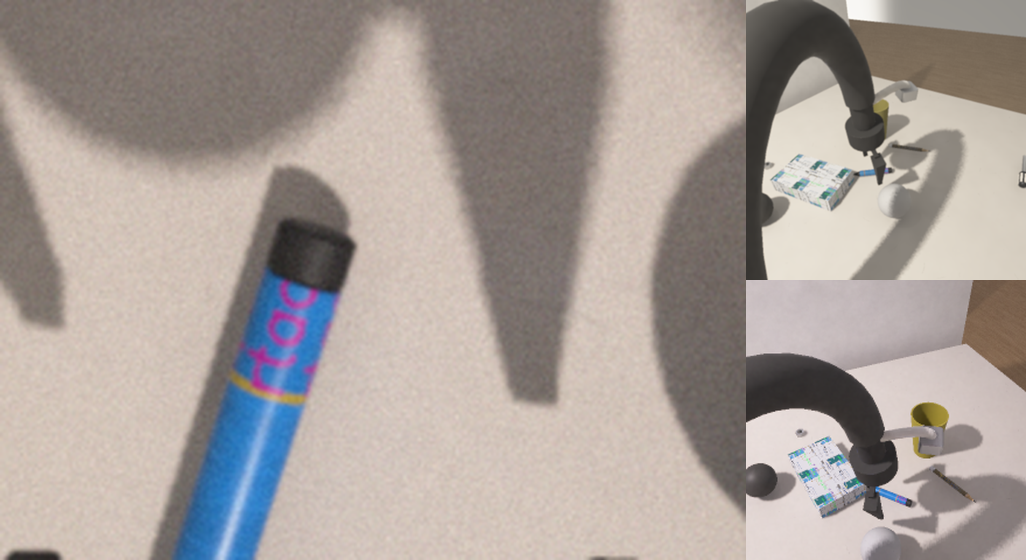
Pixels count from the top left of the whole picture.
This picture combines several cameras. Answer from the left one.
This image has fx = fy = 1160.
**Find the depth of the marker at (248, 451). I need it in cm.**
The camera is 20.6 cm from the marker at (248, 451).

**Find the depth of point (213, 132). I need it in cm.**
The camera is 21.4 cm from point (213, 132).

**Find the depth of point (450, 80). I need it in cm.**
The camera is 20.8 cm from point (450, 80).

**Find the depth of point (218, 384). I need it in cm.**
The camera is 22.0 cm from point (218, 384).

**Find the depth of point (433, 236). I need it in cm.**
The camera is 21.2 cm from point (433, 236).

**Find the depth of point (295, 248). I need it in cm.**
The camera is 20.1 cm from point (295, 248).

